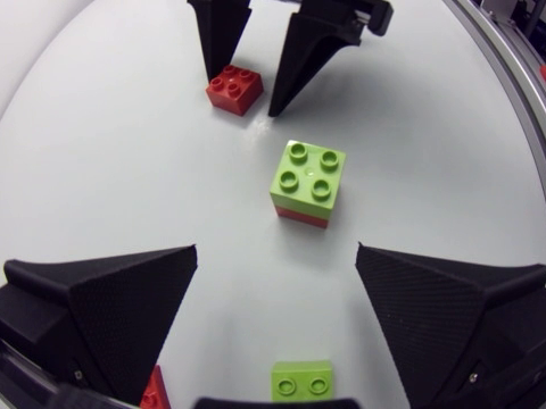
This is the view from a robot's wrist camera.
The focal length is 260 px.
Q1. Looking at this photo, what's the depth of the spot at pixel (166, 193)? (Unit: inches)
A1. About 6.8 in

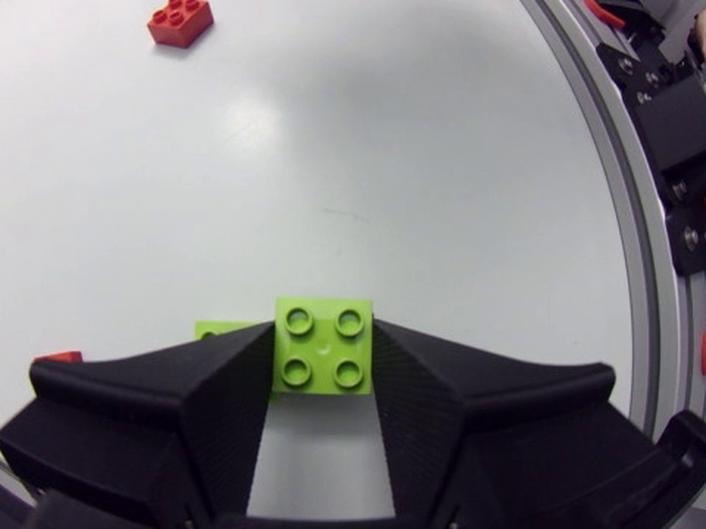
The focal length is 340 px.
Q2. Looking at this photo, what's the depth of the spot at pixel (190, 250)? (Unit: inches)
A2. About 5.4 in

